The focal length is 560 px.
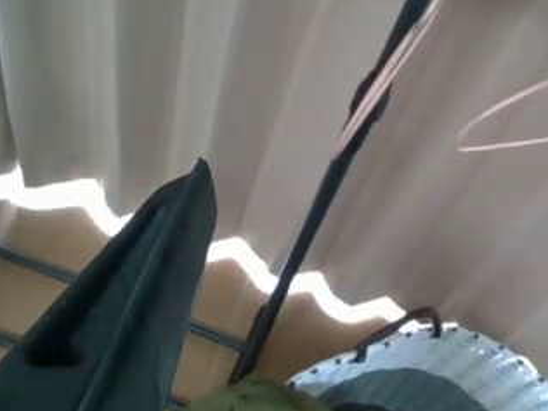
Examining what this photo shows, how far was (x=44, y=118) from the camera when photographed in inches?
47.54

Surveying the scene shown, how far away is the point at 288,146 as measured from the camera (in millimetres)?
1080

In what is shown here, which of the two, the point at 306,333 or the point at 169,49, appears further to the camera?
the point at 306,333

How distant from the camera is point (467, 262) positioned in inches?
48.46

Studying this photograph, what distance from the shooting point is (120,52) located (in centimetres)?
101.5

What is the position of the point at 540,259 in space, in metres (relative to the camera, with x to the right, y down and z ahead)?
(0.583, 0.119, 1.155)

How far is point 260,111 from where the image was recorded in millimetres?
1031

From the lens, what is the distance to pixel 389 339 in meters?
0.792

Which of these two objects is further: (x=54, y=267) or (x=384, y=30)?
(x=54, y=267)

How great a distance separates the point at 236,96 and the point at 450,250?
1.887 ft

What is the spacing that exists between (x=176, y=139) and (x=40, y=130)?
29.0cm

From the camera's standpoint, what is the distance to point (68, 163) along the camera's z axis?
1284 mm

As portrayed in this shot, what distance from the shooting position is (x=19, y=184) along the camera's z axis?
127.8cm

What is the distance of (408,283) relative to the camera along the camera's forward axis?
4.434 feet

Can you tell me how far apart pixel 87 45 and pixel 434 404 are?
2.848ft

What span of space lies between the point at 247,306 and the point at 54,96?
54.8 cm

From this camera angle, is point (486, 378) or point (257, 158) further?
point (257, 158)

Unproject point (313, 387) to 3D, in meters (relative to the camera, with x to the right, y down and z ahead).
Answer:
(0.058, 0.262, 0.808)

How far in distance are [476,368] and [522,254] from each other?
0.385 m

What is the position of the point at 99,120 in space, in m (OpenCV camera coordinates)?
(-0.327, -0.163, 1.175)

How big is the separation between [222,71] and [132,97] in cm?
20.6
